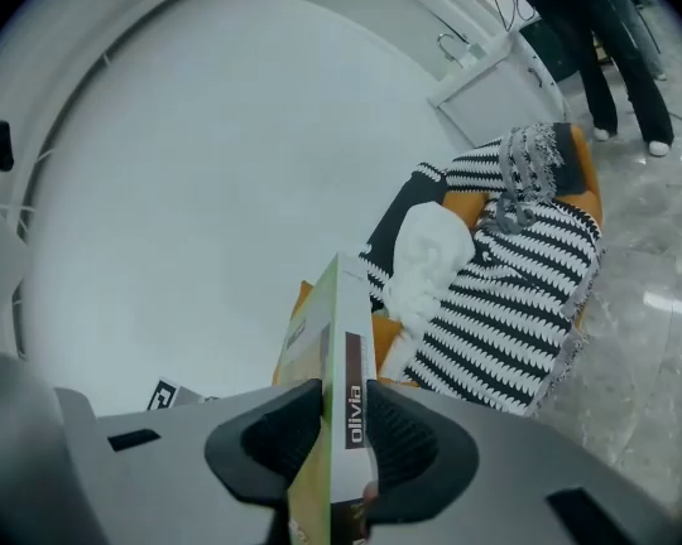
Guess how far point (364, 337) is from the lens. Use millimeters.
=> 118
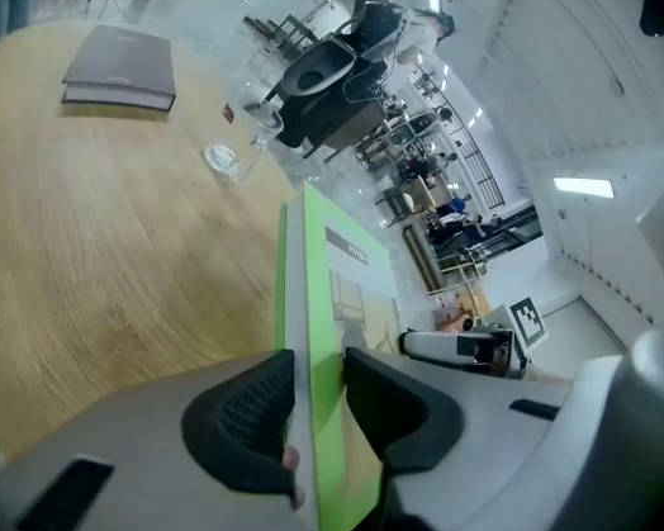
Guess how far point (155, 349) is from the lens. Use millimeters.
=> 119
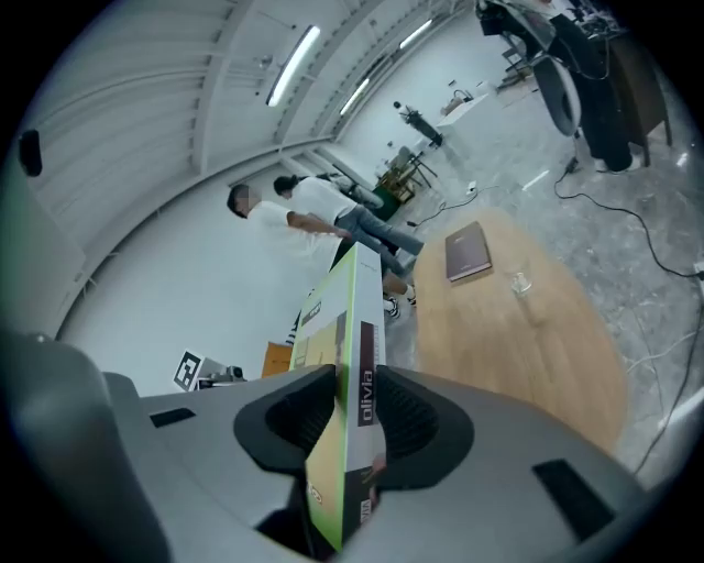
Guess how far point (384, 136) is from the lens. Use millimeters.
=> 4029
